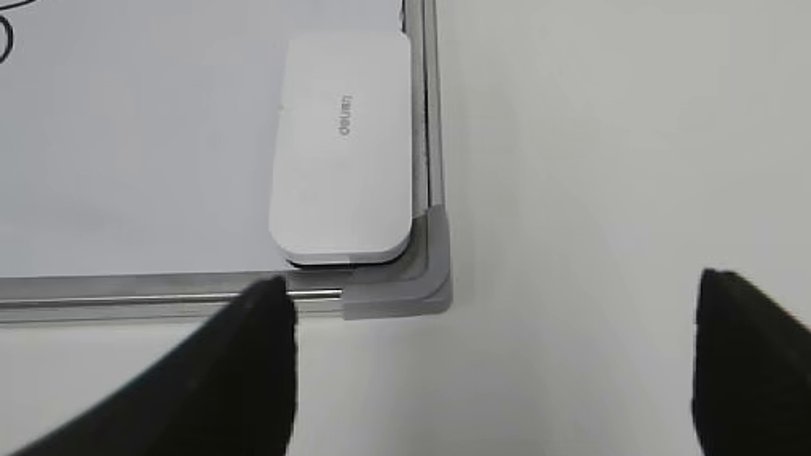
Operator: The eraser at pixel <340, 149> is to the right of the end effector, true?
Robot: nope
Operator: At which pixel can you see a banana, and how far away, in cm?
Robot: There isn't a banana in this view.
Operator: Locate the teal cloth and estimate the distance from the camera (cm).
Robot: I can't tell, because I don't see any teal cloth.
